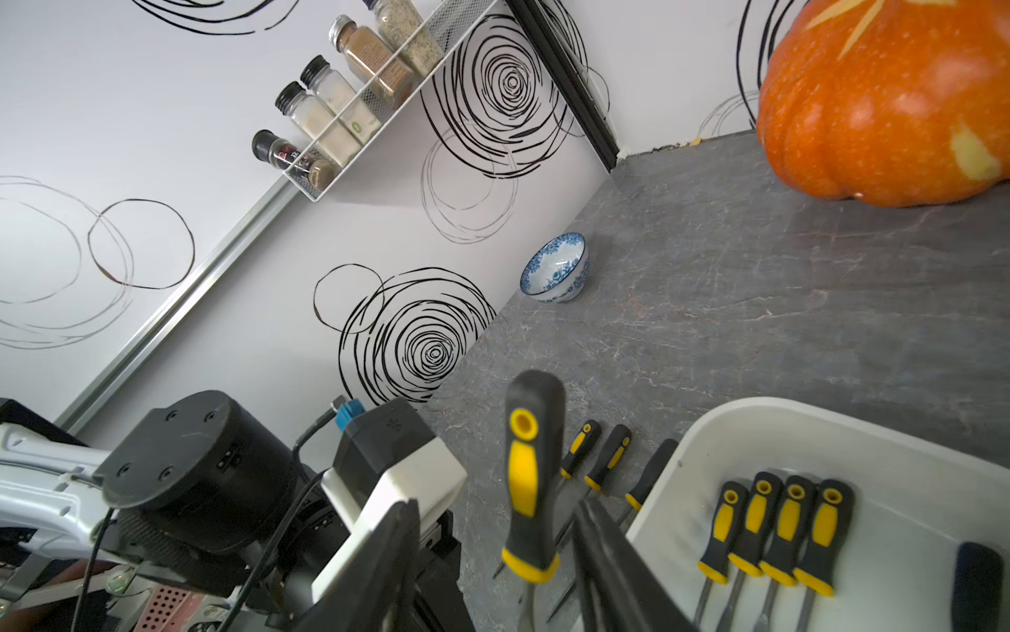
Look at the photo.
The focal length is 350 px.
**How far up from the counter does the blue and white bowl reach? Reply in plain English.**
In this pose, the height of the blue and white bowl is 5.5 cm.

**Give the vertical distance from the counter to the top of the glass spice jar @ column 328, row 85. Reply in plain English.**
Measured up from the counter, the highest point of the glass spice jar @ column 328, row 85 is at 43.8 cm.

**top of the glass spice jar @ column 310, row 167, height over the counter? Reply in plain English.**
Measured up from the counter, the highest point of the glass spice jar @ column 310, row 167 is at 43.8 cm.

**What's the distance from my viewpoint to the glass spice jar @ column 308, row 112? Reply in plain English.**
In camera coordinates, the glass spice jar @ column 308, row 112 has a depth of 46.4 cm.

